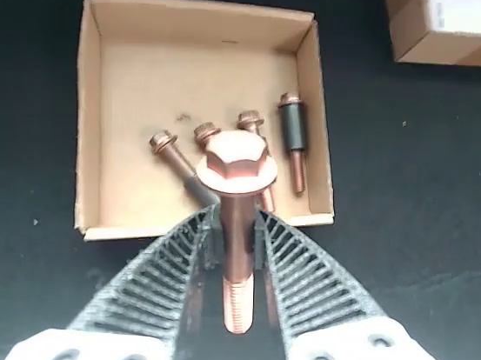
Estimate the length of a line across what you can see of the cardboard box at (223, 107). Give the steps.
True size: about 16.3 cm
Endpoints: (79, 116), (323, 101)
Apparent size = sqrt((323 - 79)^2 + (116 - 101)^2) = 244 px
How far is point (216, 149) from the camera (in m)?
0.111
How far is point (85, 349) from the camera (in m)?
0.072
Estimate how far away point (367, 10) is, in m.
0.366
